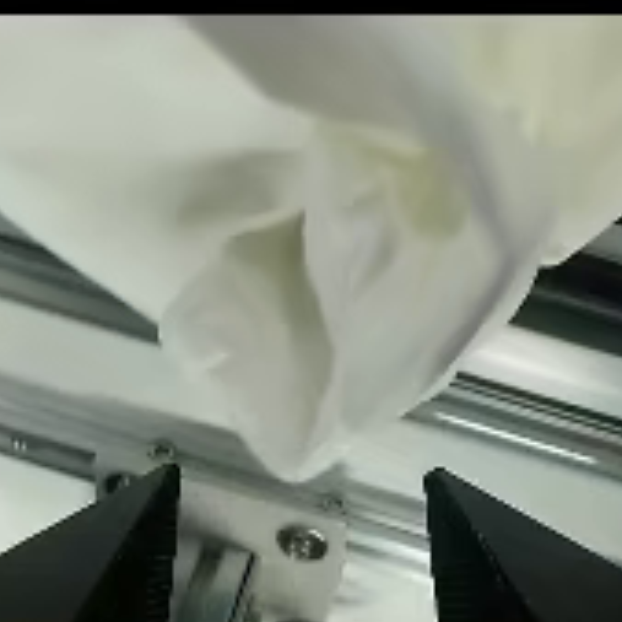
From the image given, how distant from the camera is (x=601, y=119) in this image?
0.711 ft

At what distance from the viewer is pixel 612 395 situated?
10.79 inches

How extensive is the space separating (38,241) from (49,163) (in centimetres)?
3.3

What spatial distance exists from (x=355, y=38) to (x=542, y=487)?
6.62 inches

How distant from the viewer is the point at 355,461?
30.8cm

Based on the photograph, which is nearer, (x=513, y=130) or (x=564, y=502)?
(x=513, y=130)

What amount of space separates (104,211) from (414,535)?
0.553ft

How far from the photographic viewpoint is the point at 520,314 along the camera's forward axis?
26.2 cm

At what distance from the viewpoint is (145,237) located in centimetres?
26.7

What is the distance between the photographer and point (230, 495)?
0.309 meters

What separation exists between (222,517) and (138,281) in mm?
98

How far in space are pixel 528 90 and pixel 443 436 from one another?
126mm

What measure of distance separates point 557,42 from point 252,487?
184 mm

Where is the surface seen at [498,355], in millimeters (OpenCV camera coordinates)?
(59, 14, 273)

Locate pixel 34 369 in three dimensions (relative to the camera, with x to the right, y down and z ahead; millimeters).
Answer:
(-106, 22, 316)

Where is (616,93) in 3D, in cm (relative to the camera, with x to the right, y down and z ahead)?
(7.2, -5.1, 21.2)

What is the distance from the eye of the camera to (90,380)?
313 mm

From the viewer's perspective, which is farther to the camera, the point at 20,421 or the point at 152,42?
the point at 20,421

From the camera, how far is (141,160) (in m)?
0.251

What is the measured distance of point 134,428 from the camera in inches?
12.70
